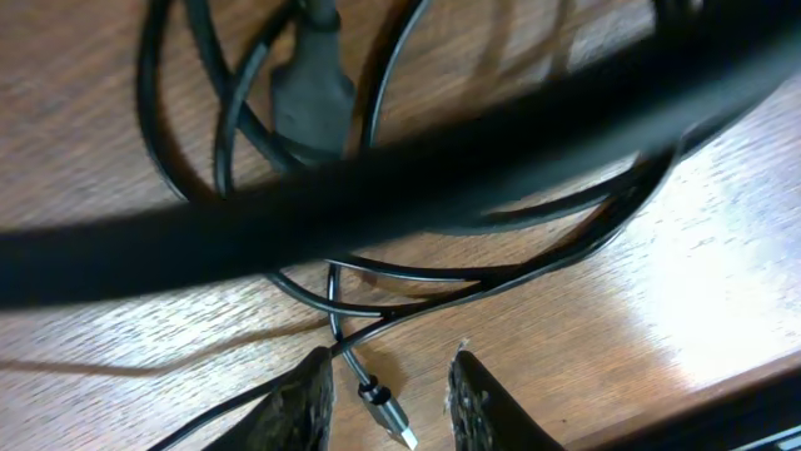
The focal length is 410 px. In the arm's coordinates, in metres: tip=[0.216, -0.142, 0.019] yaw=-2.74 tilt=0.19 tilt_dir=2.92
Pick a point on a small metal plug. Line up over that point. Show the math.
Small metal plug: pixel (391, 416)
Where the gripper would land: (381, 280)
Error right in the image ≈ 0.002 m
Error up in the image ≈ -0.052 m
Image right, in the arm's axes = (cos(yaw), sin(yaw)) = (cos(-2.74), sin(-2.74)) = (-0.920, -0.391)
Image up, in the arm's axes = (-sin(yaw), cos(yaw)) = (0.391, -0.920)
Move = error right × image right + error up × image up = 0.002 × (-0.920, -0.391) + (-0.052) × (0.391, -0.920) = (-0.022, 0.047) m
Goal = tip + move = (0.216, -0.142) + (-0.022, 0.047) = (0.194, -0.095) m
Length of the move = √((-0.022)² + 0.047²) = 0.052 m
Lined up already (within 0.02 m)? 0.052 ≥ 0.02, so no
